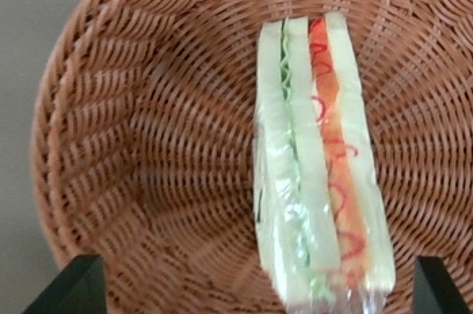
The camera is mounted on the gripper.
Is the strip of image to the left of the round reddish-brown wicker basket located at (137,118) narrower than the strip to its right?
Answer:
Yes
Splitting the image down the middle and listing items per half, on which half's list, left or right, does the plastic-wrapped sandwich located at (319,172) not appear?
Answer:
Left
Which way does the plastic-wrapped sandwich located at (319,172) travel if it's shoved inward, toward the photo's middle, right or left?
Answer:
Left
